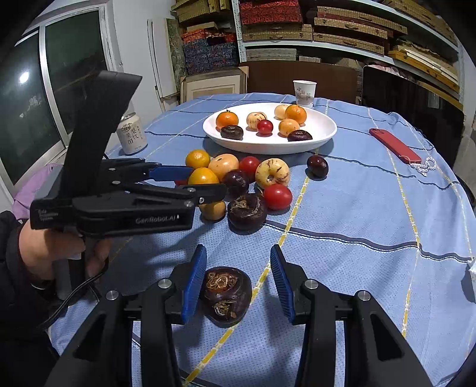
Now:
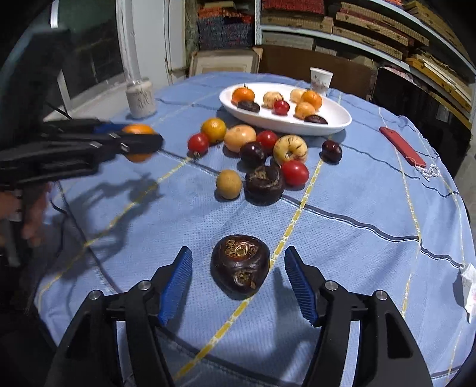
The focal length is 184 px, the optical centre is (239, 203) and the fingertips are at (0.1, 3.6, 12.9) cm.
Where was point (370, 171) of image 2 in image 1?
[362, 179]
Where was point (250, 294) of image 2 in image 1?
[234, 322]
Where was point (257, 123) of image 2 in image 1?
[240, 148]
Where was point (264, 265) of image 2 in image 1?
[246, 295]
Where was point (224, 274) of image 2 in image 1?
[207, 305]
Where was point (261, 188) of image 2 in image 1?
[242, 218]
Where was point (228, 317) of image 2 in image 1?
[214, 344]
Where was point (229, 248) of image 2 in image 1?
[210, 280]
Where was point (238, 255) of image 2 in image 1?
[218, 287]
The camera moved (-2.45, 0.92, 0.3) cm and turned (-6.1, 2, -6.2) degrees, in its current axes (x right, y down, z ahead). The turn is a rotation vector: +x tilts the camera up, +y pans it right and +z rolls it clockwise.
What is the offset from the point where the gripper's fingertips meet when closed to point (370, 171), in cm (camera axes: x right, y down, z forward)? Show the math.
In image 1: (362, 179)
Lens distortion: too large to triangulate
Estimated depth ≈ 22.0 cm
Right of the camera ≈ 19.5 cm
Down from the camera ≈ -4.7 cm
Offset = (right, down, depth) − fingertips = (19.5, -4.7, 22.0) − (0.1, 3.6, 12.9) = (19.4, -8.3, 9.1) cm
Between the fingers? no
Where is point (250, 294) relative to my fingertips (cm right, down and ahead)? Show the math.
In image 1: (234, 322)
Lens distortion: too large to triangulate
Estimated depth ≈ 12.3 cm
Right of the camera ≈ 0.8 cm
Down from the camera ≈ 6.7 cm
Offset = (right, down, depth) − fingertips = (0.8, 6.7, 12.3) − (0.1, 3.6, 12.9) = (0.7, 3.1, -0.6) cm
Between the fingers? no
